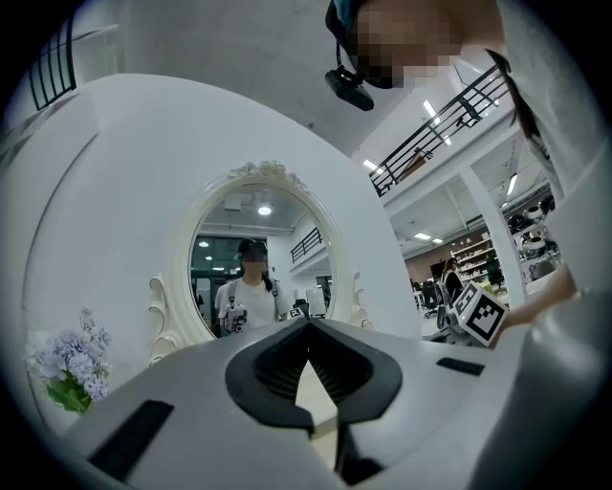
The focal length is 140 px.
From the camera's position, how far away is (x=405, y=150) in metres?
2.62

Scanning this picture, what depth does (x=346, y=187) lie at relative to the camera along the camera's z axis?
79.1cm

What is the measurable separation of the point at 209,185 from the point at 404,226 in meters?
4.00

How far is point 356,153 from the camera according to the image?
3.79m

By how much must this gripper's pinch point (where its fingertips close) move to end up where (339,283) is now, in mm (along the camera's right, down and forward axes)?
(108, 73, 374)

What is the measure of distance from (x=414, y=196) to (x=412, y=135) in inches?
59.47

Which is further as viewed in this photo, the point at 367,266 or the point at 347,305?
the point at 367,266

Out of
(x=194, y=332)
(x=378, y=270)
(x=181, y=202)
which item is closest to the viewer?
(x=194, y=332)

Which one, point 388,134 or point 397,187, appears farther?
point 388,134

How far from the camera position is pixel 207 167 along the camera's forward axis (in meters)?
0.40

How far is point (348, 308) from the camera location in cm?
43.3

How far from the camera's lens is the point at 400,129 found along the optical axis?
2901mm

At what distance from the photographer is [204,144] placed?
43.1cm

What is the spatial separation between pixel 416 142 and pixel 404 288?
3.59 m

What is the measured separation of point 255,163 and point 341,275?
50.9 centimetres

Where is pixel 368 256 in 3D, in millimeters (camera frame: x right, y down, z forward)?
(281, 44, 620)

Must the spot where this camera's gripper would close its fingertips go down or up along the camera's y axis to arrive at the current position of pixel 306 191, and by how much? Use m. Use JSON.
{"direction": "up", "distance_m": 0.269}

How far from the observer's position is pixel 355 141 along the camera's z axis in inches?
137.16

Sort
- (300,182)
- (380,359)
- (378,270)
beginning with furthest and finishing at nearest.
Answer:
(378,270) → (300,182) → (380,359)

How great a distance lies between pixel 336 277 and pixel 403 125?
483.0cm

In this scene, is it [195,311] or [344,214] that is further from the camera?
[344,214]

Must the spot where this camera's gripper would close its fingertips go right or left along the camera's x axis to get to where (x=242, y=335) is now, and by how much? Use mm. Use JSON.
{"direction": "left", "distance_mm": 48}

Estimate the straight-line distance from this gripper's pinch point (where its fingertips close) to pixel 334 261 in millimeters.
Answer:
425

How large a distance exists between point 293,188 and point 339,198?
27.3cm

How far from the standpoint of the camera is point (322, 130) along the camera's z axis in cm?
324.6

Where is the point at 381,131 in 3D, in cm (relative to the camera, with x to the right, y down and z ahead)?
(205.1, -318.1, 307.1)

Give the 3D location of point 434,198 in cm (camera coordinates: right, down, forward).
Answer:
(249.1, -94.8, 218.0)
